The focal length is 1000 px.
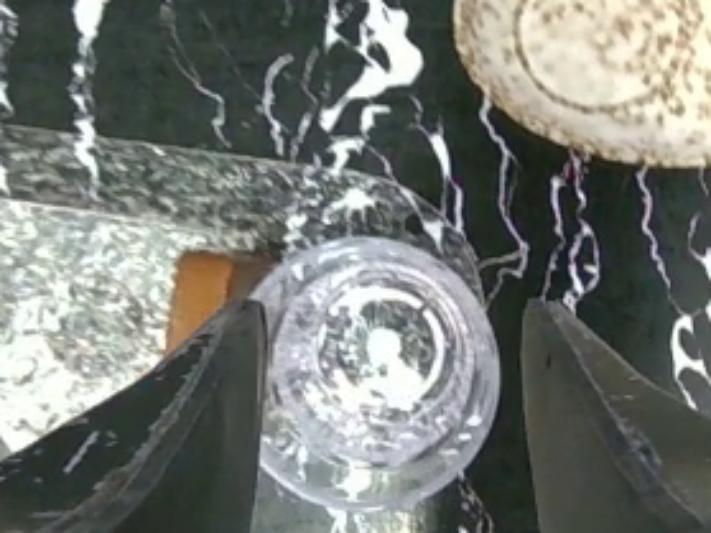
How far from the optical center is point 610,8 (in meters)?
0.386

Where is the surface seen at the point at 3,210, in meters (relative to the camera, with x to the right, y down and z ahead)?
(-0.119, -0.019, 0.345)

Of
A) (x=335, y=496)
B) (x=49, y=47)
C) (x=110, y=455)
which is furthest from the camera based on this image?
(x=49, y=47)

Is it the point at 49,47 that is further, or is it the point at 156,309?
the point at 49,47

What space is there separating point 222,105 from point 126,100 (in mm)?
41

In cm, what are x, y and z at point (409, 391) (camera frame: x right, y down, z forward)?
(2.1, 4.8, 39.4)

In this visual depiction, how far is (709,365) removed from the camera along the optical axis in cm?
38.8

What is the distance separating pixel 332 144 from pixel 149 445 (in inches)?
12.57

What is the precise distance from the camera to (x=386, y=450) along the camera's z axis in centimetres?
32.8

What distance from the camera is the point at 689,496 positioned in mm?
76

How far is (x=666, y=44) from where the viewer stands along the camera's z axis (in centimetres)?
38.4

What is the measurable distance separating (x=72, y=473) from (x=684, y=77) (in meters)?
0.346

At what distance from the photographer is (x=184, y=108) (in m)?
0.412

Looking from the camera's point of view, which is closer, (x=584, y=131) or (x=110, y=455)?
(x=110, y=455)

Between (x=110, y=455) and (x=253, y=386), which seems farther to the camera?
(x=253, y=386)

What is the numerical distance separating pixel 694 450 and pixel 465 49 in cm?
30.6

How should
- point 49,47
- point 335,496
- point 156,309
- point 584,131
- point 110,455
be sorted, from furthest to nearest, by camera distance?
point 49,47, point 584,131, point 156,309, point 335,496, point 110,455

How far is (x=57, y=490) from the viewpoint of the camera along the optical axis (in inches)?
3.23

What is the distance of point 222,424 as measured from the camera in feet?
0.375

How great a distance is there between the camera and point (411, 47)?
0.401 metres

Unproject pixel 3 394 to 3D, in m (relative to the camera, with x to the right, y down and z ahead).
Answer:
(-0.119, 0.043, 0.348)

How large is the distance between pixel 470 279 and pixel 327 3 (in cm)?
12.6

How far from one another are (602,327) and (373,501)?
134 mm
